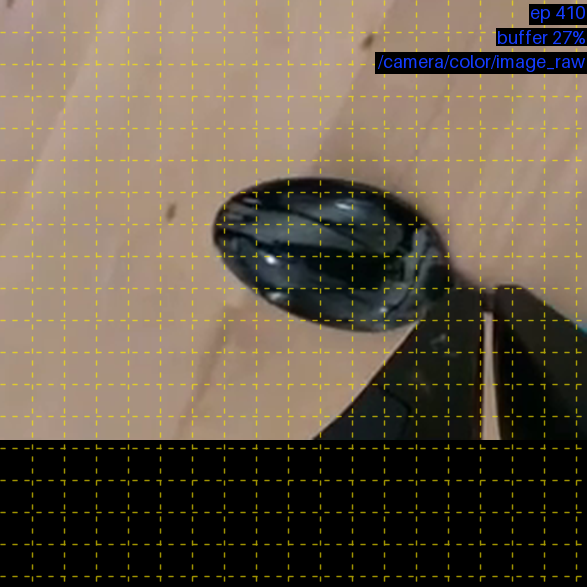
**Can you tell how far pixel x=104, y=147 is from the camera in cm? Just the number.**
25.4

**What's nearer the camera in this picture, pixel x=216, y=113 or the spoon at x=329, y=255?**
spoon at x=329, y=255

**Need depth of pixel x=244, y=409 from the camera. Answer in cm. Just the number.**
23.2

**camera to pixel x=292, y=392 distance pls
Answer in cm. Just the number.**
22.6

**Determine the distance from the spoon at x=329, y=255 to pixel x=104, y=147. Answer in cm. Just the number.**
9.7

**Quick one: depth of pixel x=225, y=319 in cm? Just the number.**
23.5

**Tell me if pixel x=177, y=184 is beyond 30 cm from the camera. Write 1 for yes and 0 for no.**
0

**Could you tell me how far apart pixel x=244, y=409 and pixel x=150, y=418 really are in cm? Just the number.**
3.3

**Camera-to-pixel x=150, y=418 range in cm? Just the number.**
24.6

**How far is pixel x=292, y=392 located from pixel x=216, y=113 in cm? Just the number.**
8.9

